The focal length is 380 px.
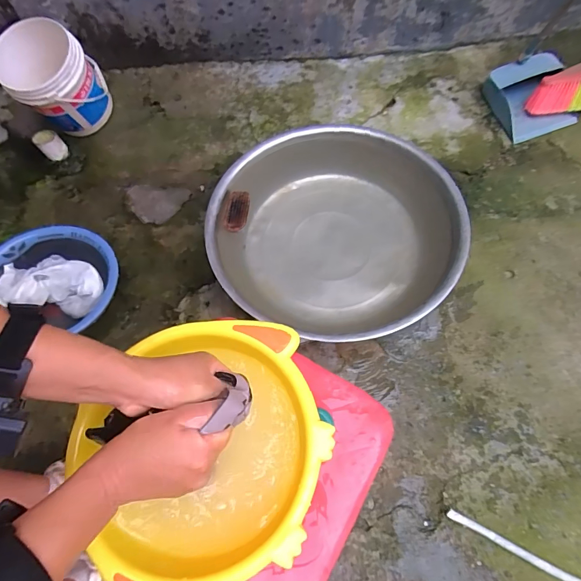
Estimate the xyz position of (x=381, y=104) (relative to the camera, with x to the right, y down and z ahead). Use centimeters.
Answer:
(31.6, -65.1, 132.9)

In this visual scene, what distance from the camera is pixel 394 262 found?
40.57 inches

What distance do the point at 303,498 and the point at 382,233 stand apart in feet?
2.707

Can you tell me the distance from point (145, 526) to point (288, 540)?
16.0cm

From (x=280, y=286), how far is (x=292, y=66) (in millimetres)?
855

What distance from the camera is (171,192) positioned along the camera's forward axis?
1261mm

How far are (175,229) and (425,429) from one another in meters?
0.910

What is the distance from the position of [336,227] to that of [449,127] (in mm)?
565

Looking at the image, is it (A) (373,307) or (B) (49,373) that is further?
(A) (373,307)

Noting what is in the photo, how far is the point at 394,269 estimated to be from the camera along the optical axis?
1021mm

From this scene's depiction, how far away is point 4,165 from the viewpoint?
135.3cm

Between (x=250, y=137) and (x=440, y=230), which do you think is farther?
(x=250, y=137)

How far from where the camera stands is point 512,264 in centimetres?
107.1

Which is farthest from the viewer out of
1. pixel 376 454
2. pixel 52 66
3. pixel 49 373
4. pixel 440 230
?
pixel 52 66

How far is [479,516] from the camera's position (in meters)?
0.824

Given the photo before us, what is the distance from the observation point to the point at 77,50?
45.08 inches

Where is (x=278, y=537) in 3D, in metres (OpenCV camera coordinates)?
(-0.011, 0.231, 0.356)

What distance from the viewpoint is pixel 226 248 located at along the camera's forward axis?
1019 mm

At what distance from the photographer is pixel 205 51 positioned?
1328 millimetres

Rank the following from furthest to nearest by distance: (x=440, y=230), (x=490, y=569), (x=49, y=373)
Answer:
1. (x=440, y=230)
2. (x=490, y=569)
3. (x=49, y=373)

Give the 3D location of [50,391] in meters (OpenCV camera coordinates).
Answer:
(-0.185, 0.078, 0.294)

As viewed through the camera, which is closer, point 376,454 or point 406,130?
point 376,454

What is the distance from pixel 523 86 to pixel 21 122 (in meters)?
1.738
